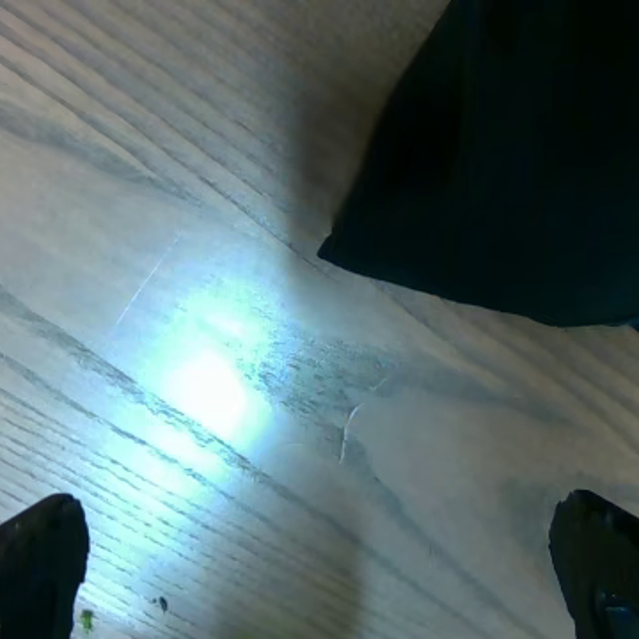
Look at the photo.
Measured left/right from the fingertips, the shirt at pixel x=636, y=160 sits 9.8 cm right.
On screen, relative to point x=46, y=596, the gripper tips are higher.
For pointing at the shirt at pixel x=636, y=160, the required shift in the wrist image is up.
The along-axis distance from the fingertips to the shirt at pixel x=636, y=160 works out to 10.9 cm.
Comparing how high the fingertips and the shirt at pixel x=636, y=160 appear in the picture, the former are lower.
